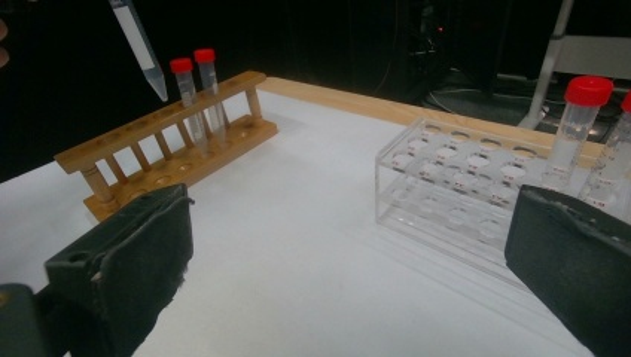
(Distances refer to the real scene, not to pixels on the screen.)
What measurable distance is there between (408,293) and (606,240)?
19.1 centimetres

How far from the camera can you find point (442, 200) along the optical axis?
267 mm

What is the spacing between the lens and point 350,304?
23.6 centimetres

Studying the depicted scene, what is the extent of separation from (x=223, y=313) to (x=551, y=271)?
0.737 ft

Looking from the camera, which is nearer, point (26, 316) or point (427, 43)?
point (26, 316)

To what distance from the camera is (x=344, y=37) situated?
1.504 metres

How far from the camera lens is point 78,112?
923 mm

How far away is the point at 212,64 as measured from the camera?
364 mm

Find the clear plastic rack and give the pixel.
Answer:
[454,182]

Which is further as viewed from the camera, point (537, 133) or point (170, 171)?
point (537, 133)

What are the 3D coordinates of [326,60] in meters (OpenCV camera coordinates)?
(0.058, -0.582, 1.599)

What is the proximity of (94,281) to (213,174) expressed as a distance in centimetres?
35.1

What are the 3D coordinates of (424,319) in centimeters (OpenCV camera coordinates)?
(7.5, 9.7, 22.0)

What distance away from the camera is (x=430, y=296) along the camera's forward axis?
9.15 inches

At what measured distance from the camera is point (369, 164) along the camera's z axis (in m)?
0.371

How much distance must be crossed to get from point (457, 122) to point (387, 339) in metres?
0.345

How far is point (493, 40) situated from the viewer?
1.440 m

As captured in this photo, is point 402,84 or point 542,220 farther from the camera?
point 402,84
